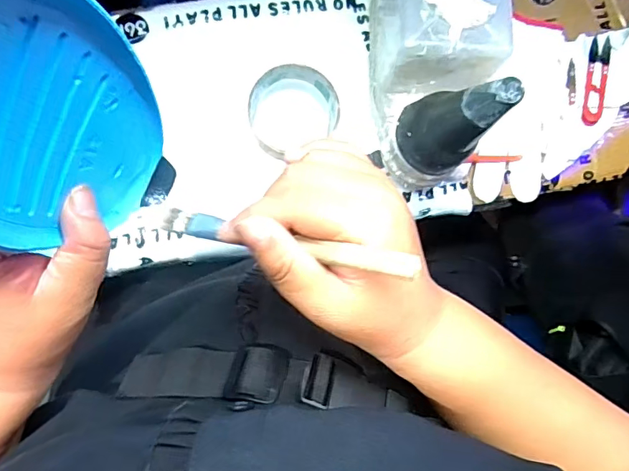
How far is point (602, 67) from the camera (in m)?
0.495
